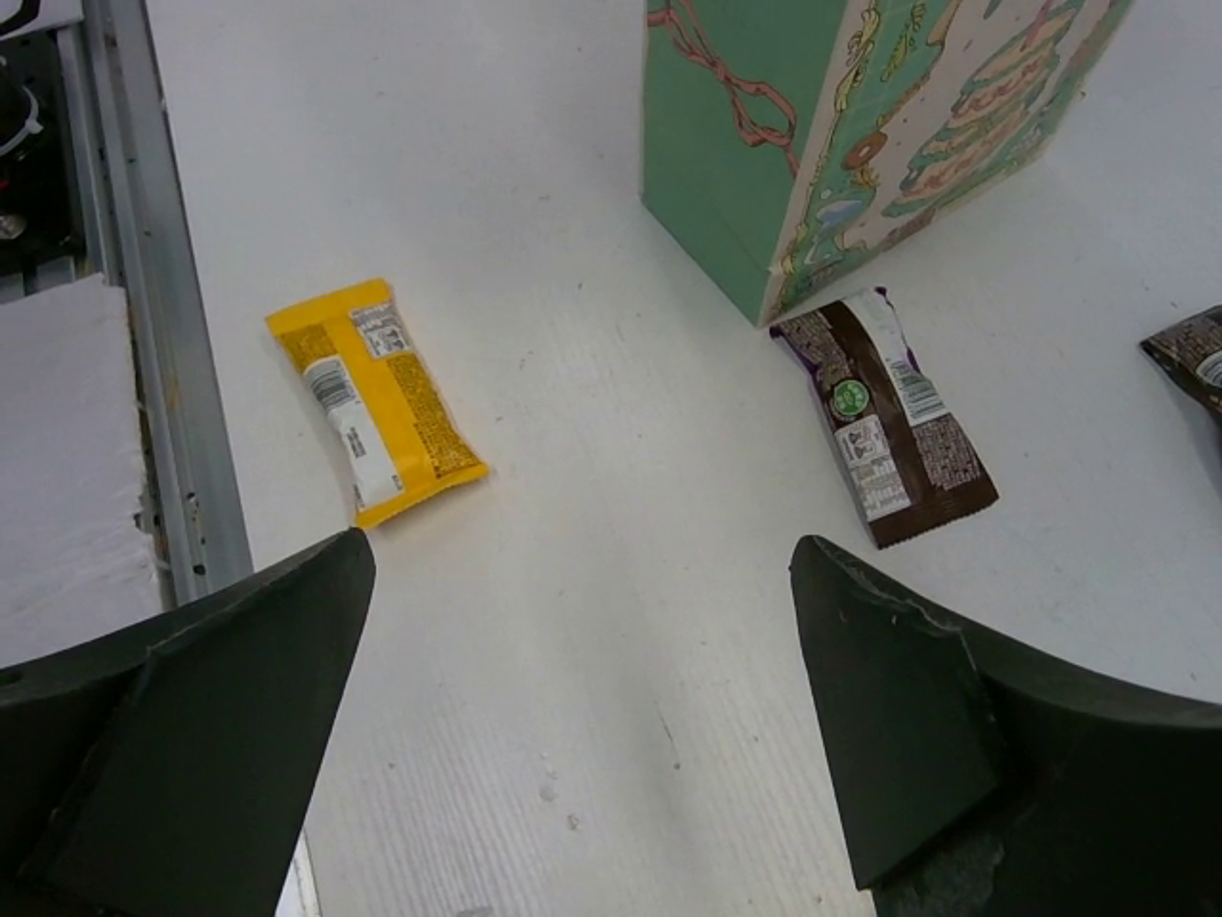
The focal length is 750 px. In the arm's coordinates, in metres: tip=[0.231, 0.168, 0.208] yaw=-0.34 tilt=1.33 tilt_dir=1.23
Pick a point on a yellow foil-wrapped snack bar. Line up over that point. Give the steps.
Yellow foil-wrapped snack bar: pixel (346, 339)
Spot straight below the gripper: (608, 699)
Error right in the image: about -0.135 m
Error up in the image: about 0.175 m
Image right, in the arm's axes = (cos(yaw), sin(yaw)) = (cos(-0.34), sin(-0.34)) = (0.943, -0.333)
Image up, in the arm's axes = (-sin(yaw), cos(yaw)) = (0.333, 0.943)
Move = error right * image right + error up * image up = -0.135 * (0.943, -0.333) + 0.175 * (0.333, 0.943) = (-0.069, 0.210) m
Goal = tip + move = (0.231, 0.168) + (-0.069, 0.210) = (0.162, 0.378) m
Length of the move = sqrt((-0.069)^2 + 0.210^2) = 0.221 m
Lined up to begin with (within 0.02 m)? 0.221 >= 0.02, so no
